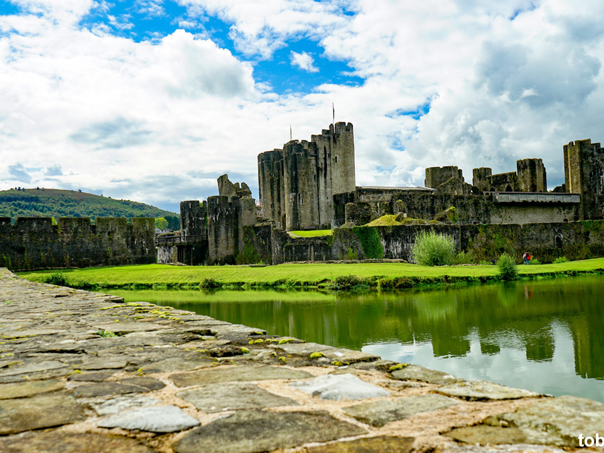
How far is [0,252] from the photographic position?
3236 centimetres

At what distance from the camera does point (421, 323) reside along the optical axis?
38.0 feet

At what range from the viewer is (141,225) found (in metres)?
36.0

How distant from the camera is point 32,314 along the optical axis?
6.46 meters

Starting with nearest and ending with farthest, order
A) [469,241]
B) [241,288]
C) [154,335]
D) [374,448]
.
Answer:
1. [374,448]
2. [154,335]
3. [241,288]
4. [469,241]

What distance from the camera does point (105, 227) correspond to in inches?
1379

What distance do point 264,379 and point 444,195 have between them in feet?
115

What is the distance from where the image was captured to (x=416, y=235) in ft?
94.4

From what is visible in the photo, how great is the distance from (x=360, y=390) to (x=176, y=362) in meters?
1.45

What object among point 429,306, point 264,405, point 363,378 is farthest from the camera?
point 429,306

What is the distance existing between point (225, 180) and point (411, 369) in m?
37.9

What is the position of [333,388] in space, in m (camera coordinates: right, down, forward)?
(0.17, 0.88, 2.88)

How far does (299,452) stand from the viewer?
2.00 m

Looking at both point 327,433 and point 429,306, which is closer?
point 327,433

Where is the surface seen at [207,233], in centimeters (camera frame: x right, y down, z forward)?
(-616, 44, 3459)

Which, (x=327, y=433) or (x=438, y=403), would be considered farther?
(x=438, y=403)

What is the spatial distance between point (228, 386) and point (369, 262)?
81.4 feet

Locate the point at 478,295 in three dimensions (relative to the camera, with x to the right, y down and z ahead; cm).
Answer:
(552, 216, 1642)

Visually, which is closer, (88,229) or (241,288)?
(241,288)

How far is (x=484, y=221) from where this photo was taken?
37.8m

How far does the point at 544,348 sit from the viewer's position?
8.55 meters

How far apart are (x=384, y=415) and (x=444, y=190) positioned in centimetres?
4129

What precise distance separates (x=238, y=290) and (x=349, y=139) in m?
26.0
